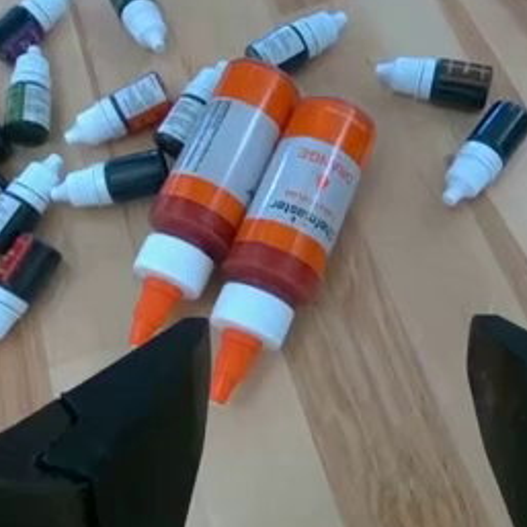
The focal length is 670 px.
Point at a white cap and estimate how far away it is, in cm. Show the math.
Location: (171, 259)
Edge pixels: (140, 251), (207, 278)
Apparent size = sqrt((207 - 140)^2 + (278 - 251)^2) = 72 px
Actual size: about 2.6 cm
Depth = focal length * actual size / apparent size = 670 * 2.6 / 72 = 24.2 cm
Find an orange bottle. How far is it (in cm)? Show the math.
Location: (281, 249)
Edge pixels: (213, 401), (348, 102)
Apparent size = sqrt((348 - 213)^2 + (401 - 102)^2) = 328 px
Actual size: about 12.1 cm
Depth = focal length * actual size / apparent size = 670 * 12.1 / 328 = 24.7 cm
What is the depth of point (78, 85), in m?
0.31
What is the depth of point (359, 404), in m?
0.24
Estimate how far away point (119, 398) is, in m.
0.07
